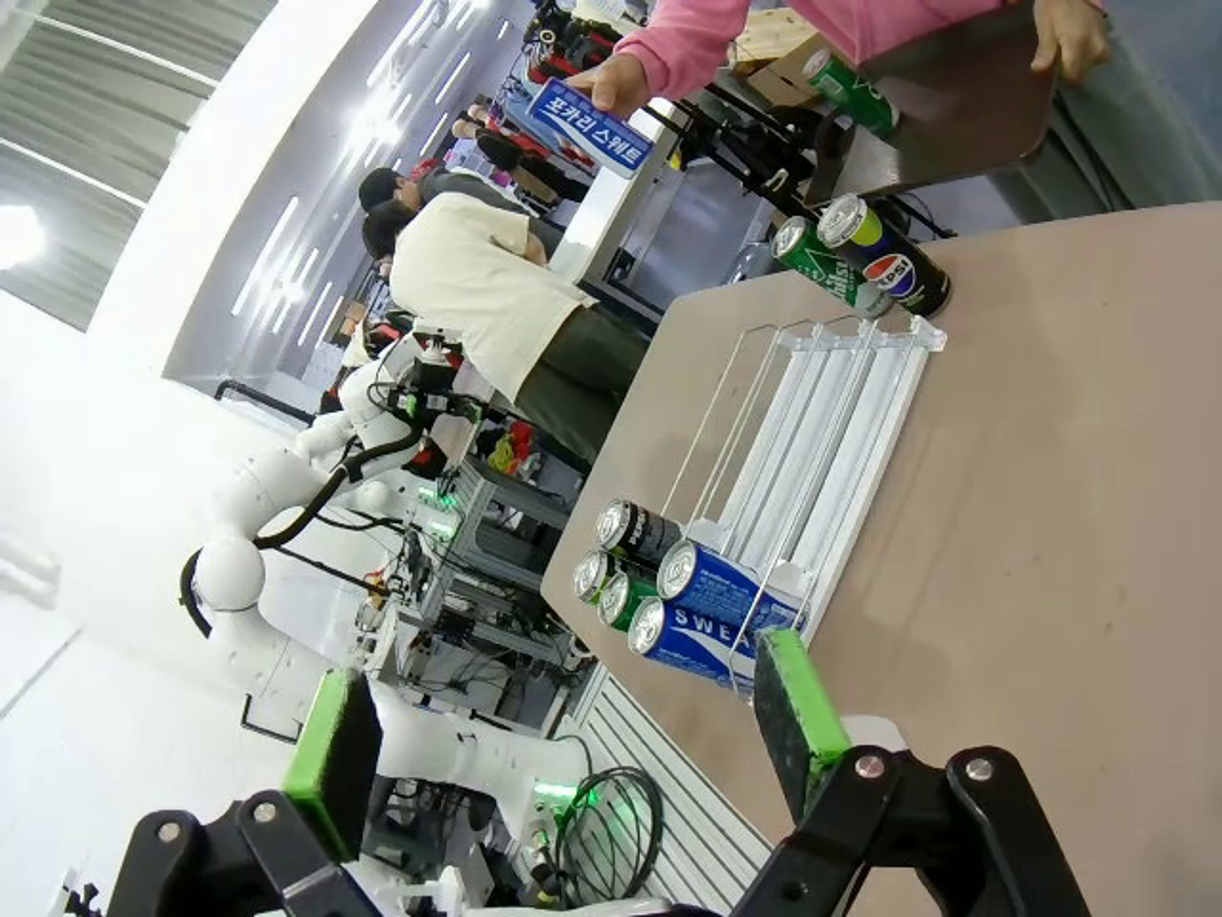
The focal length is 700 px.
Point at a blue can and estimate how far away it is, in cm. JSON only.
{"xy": [680, 639], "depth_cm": 55.4}
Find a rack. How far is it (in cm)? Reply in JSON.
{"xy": [816, 425], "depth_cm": 70.3}
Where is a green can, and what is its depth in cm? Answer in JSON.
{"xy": [799, 249], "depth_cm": 64.0}
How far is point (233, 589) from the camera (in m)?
0.88
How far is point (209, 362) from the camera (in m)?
4.49
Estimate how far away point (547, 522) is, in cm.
304.3
